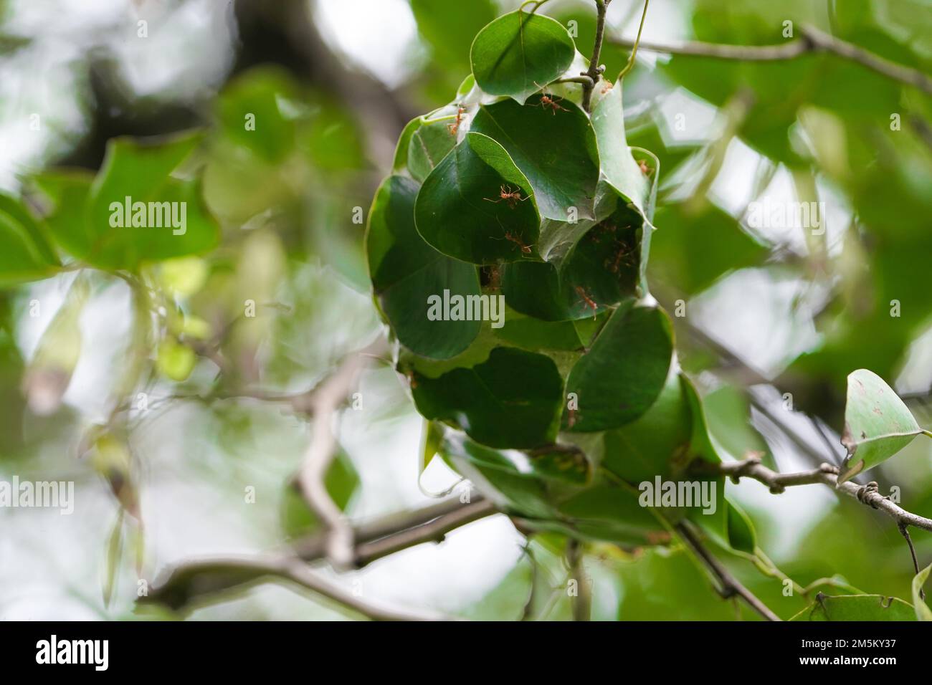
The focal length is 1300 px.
Straight-line distance, point (x=837, y=258) to the green leaf at (x=145, y=222): 51.8 cm.
Straight-line distance, point (x=231, y=334) to point (x=624, y=191): 53.0 cm.
The distance between the lens and point (x=683, y=587) is 97.1 cm.
The distance from the camera to point (x=837, y=258) comes out to 99.9 cm.
Of the two, the green leaf at (x=145, y=222) and point (x=624, y=191), the one nearest the camera is point (x=624, y=191).
In this image, the depth of point (x=231, y=334) is roughly 101.8 cm.
